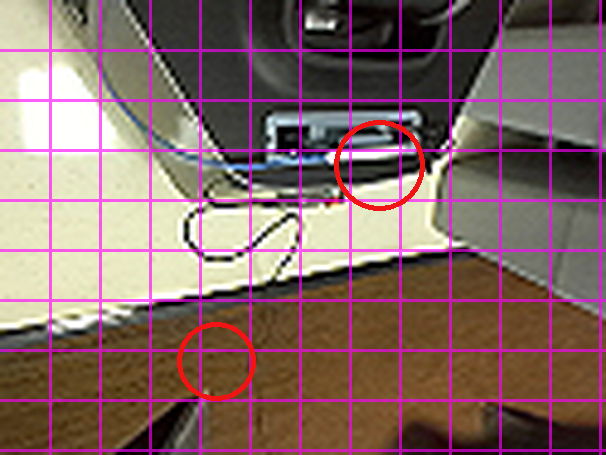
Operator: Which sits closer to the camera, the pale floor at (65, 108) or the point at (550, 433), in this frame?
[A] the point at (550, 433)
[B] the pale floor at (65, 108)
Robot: A
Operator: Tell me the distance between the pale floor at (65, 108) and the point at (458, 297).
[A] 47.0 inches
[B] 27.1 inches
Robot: A
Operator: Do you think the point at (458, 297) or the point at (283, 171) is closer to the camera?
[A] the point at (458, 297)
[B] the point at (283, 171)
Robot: B
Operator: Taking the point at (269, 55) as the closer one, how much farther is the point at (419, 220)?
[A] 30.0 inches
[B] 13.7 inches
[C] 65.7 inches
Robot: A
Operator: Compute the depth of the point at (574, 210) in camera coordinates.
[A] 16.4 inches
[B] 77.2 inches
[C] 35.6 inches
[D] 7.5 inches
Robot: C
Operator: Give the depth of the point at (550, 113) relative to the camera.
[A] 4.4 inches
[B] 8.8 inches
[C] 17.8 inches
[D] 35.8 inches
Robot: D
